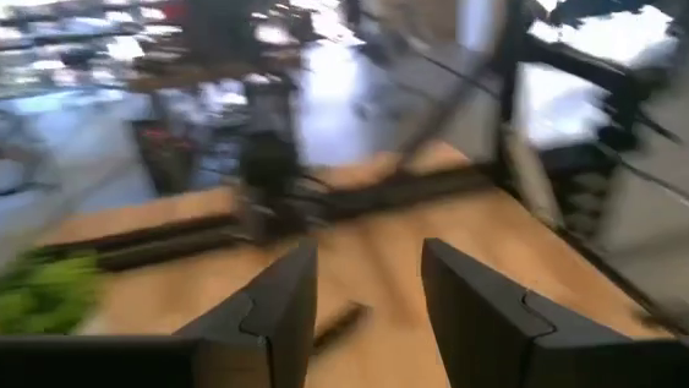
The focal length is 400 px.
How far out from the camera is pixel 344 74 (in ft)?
10.876

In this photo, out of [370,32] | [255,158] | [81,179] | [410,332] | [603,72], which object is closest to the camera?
[410,332]

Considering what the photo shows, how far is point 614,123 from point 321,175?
0.504 metres

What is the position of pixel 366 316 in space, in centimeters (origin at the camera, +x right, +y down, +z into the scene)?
(2.5, 13.8, 45.0)

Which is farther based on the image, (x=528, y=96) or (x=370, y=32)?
(x=370, y=32)

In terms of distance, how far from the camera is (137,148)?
2.225 meters

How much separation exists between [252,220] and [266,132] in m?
0.136

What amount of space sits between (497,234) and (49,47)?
423.5 centimetres

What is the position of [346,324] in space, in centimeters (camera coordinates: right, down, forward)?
(0.3, 14.5, 44.2)

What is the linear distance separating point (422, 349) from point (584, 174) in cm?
45.4

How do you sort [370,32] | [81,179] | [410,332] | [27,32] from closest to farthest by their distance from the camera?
[410,332] < [81,179] < [370,32] < [27,32]

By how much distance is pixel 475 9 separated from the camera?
12.002 ft

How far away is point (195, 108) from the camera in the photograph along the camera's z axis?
263.8cm

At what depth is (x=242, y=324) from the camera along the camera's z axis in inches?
2.38

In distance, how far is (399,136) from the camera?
270.0 centimetres

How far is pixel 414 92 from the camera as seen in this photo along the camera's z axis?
3.375 meters

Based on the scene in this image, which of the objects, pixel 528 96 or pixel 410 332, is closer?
pixel 410 332

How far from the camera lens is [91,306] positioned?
381 mm

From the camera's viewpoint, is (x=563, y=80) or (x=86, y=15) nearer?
(x=563, y=80)

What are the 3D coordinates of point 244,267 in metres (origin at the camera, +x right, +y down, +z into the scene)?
(-0.136, 0.100, 0.538)

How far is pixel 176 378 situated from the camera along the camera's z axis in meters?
0.035

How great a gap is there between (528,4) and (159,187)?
85.26 inches
